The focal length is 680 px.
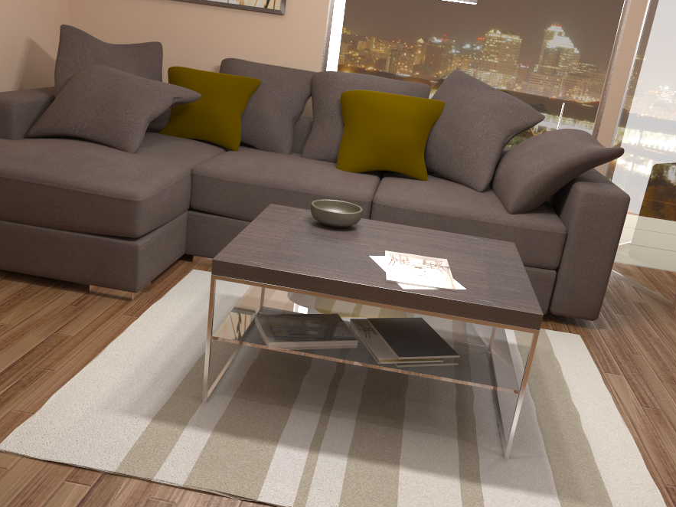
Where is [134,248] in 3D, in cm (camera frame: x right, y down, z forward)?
(-94, -2, 315)

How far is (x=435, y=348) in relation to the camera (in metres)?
2.48

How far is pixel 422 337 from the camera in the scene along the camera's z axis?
2565mm

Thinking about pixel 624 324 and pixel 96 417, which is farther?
pixel 624 324

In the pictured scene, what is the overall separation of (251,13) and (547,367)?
320cm

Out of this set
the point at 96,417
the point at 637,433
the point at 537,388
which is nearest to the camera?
the point at 96,417

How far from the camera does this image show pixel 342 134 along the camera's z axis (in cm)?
424

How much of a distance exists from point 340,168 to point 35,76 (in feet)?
7.56

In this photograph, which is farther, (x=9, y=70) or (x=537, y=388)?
(x=9, y=70)

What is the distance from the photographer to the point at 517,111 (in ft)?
12.9

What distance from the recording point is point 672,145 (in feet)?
13.9

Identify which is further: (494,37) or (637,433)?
(494,37)

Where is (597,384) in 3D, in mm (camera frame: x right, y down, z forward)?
(1156, 585, 3008)

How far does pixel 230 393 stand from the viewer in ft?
8.35

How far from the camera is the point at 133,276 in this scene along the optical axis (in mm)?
3186

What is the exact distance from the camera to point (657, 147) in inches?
171

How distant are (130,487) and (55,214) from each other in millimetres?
1604

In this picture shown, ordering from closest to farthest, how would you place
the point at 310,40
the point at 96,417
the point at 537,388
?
the point at 96,417 < the point at 537,388 < the point at 310,40

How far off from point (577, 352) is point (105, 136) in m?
2.70

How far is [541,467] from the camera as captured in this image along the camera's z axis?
2.34 meters

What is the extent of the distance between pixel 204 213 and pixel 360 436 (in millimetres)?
1825

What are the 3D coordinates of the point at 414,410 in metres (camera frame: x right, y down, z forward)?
(0.29, 0.60, 2.59)

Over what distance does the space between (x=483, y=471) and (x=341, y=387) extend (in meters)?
0.67
